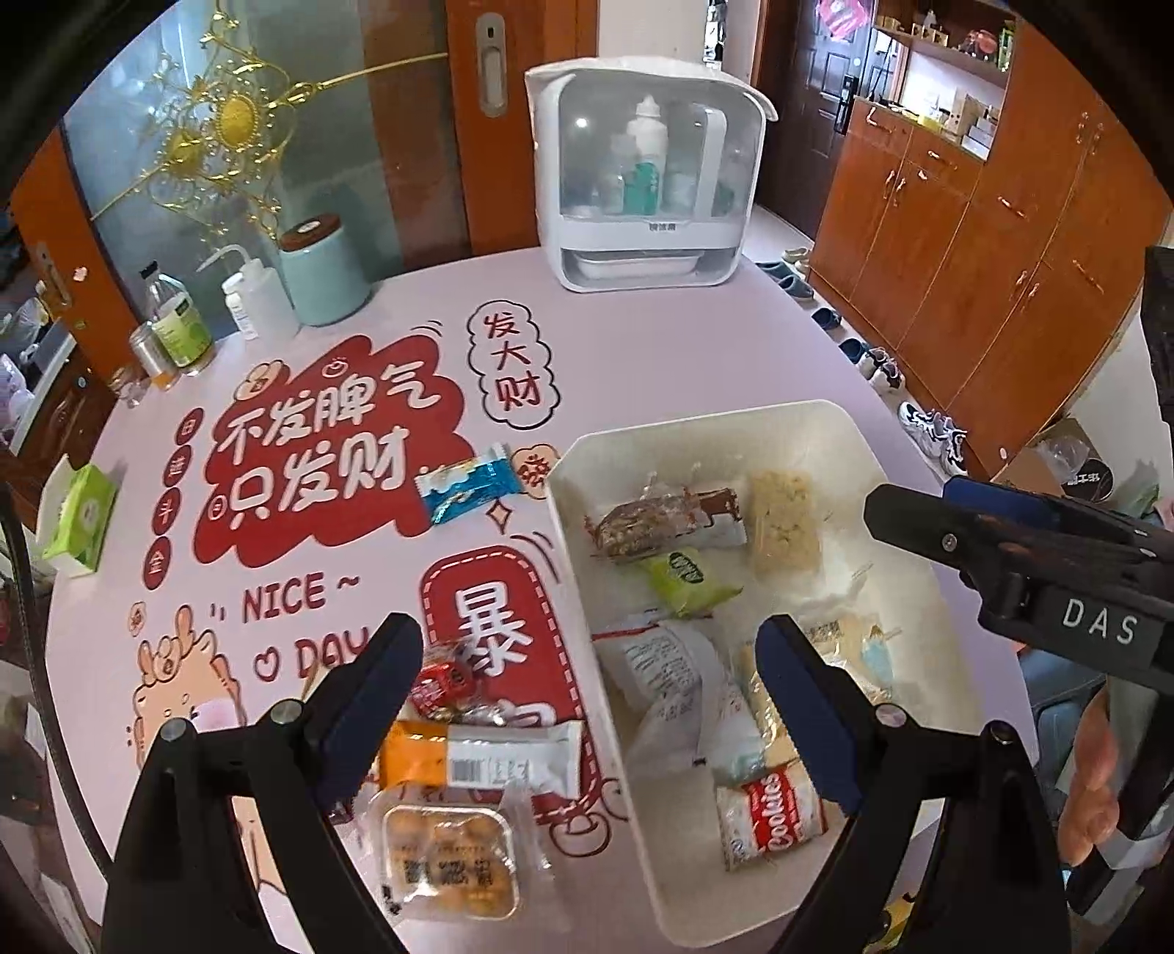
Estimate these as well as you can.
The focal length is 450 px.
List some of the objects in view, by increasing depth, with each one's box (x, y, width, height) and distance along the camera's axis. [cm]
clear plastic snack package: [716, 761, 112, 110], 21.6 cm
white snack bag: [593, 614, 172, 169], 23.0 cm
clear plastic snack package: [732, 643, 67, 125], 23.9 cm
clear plastic snack package: [379, 720, 204, 81], 24.1 cm
green snack package: [641, 547, 102, 70], 29.5 cm
clear plastic snack package: [584, 488, 163, 72], 31.6 cm
clear plastic snack package: [748, 470, 74, 107], 32.0 cm
white storage box: [547, 401, 435, 546], 33.5 cm
blue snack package: [415, 443, 107, 82], 34.5 cm
white storage box: [526, 57, 250, 234], 40.6 cm
white pump bottle: [197, 244, 105, 99], 42.8 cm
blue canister: [278, 214, 93, 113], 45.2 cm

